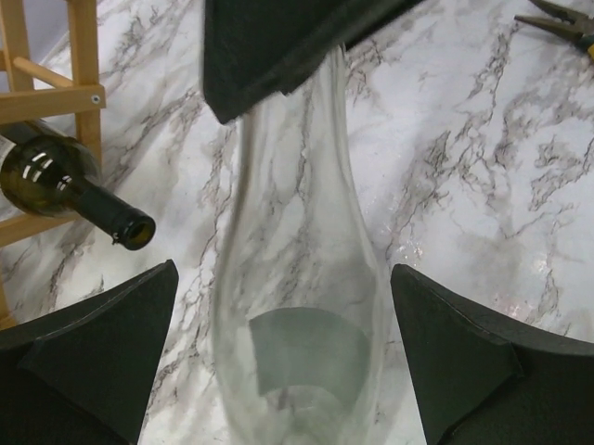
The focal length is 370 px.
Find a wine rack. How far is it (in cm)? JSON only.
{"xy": [79, 96], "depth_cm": 30.6}
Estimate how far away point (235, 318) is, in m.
0.32
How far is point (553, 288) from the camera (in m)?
0.28
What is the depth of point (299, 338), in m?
0.31
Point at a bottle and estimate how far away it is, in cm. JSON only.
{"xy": [50, 175], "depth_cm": 28.2}
